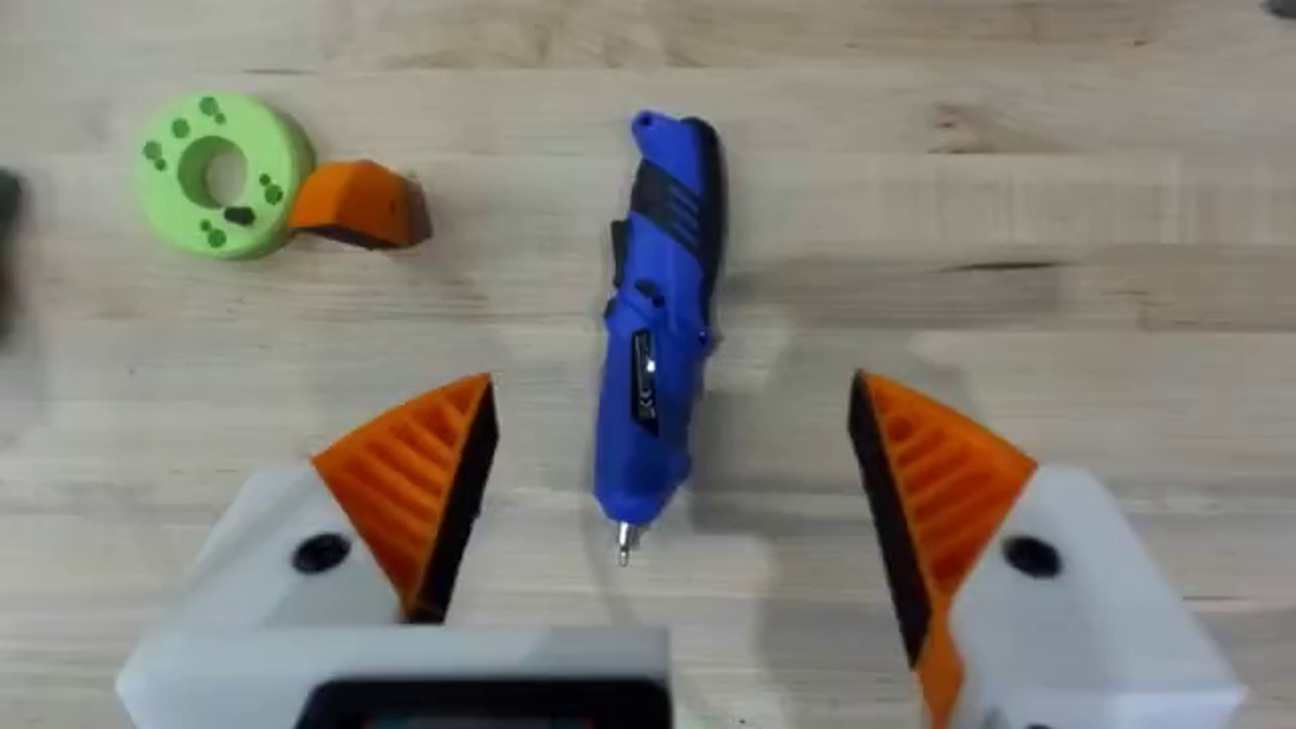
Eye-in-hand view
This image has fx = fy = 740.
the blue screwdriver physical width = 5.1 centimeters
length of the blue screwdriver = 21.9 centimeters
estimated depth of the lime-green disc = 38.5 centimeters
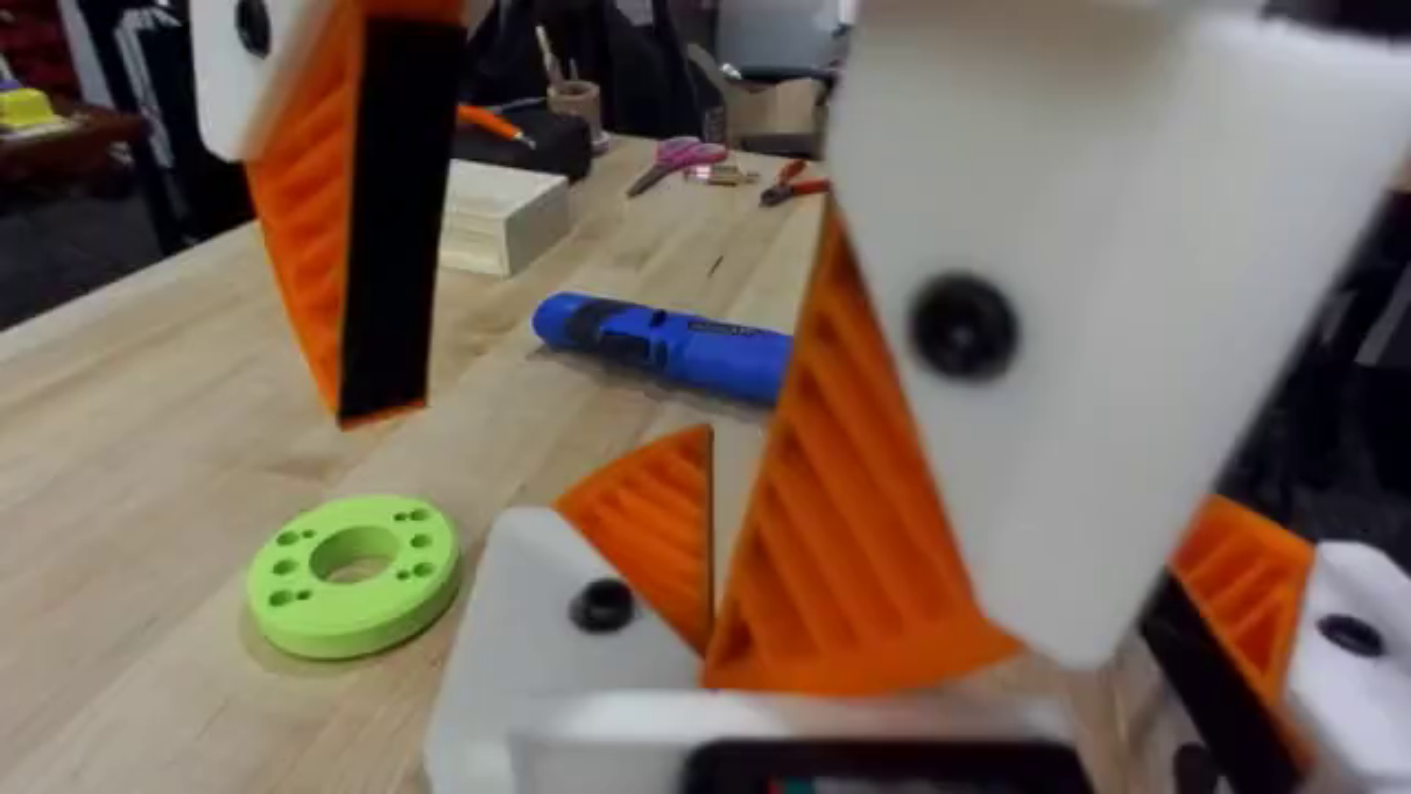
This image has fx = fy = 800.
the lime-green disc physical width = 8.8 centimeters
estimated depth of the wooden block = 65.5 centimeters
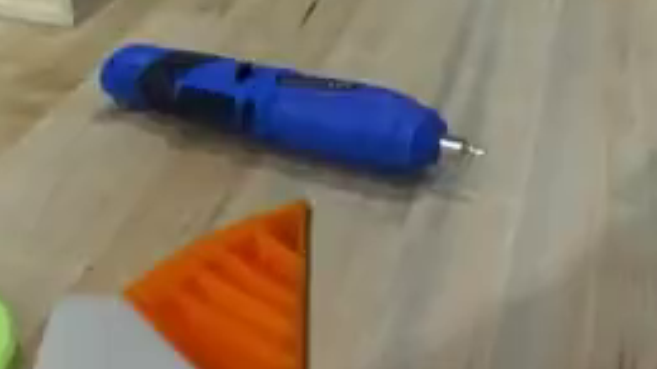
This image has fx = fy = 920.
the screwdriver seen at (x=349, y=122) physical width = 4.2 centimeters
estimated depth of the screwdriver seen at (x=349, y=122) = 48.6 centimeters
